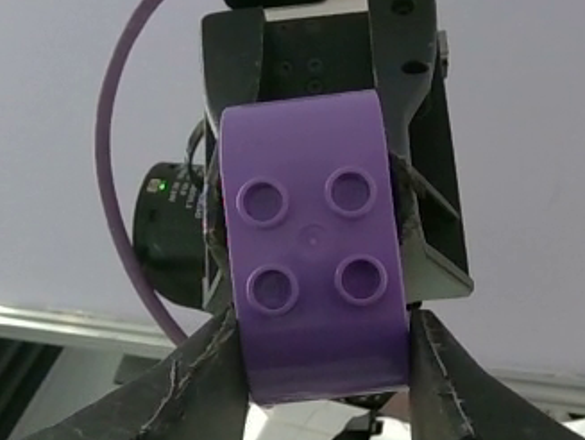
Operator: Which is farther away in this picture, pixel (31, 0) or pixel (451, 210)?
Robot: pixel (31, 0)
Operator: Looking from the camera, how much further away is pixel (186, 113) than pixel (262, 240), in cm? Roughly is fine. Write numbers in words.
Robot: sixty-one centimetres
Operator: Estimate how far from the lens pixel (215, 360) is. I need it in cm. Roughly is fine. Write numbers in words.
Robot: eleven centimetres
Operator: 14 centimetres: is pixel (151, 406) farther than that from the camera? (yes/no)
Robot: no
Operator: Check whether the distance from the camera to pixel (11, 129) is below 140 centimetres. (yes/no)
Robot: yes
